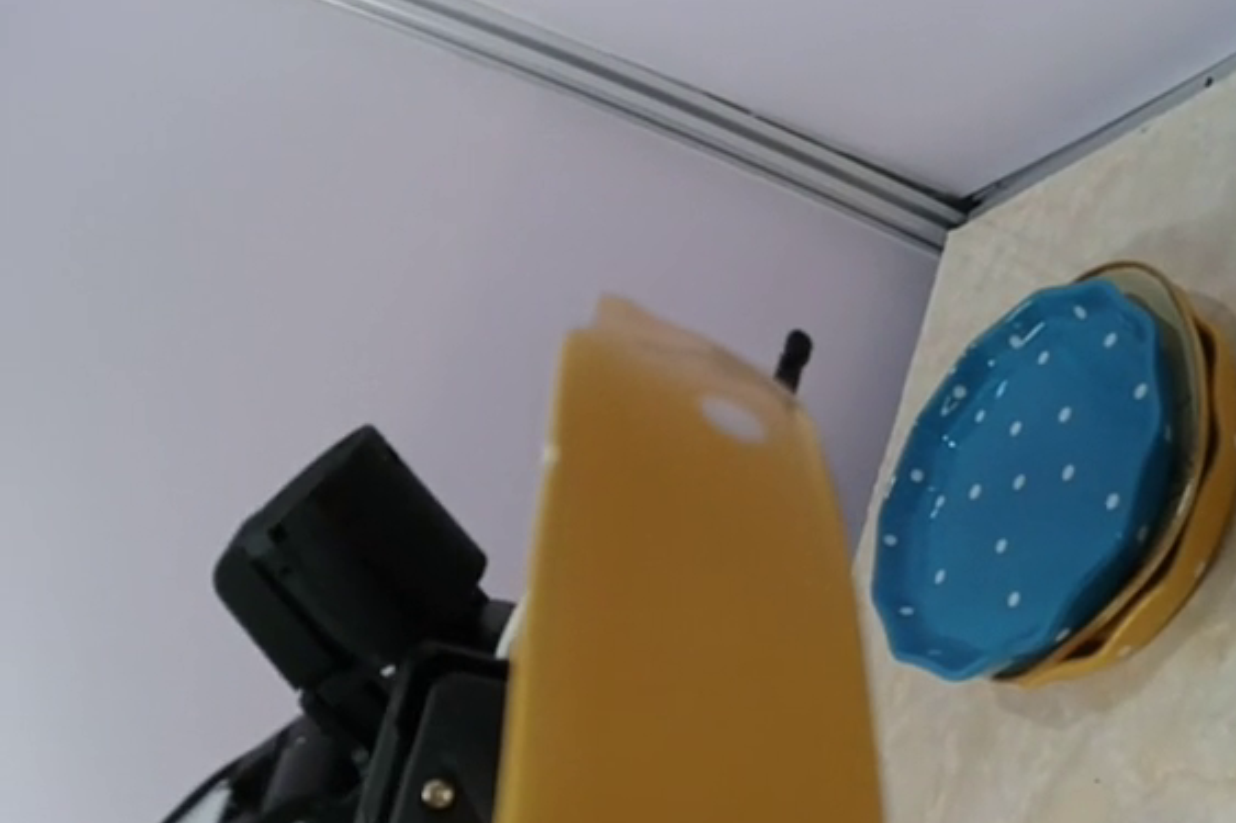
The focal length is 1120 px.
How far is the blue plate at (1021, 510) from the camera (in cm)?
49.7
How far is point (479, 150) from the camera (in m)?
0.772
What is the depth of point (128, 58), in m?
0.706
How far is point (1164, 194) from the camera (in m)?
0.543
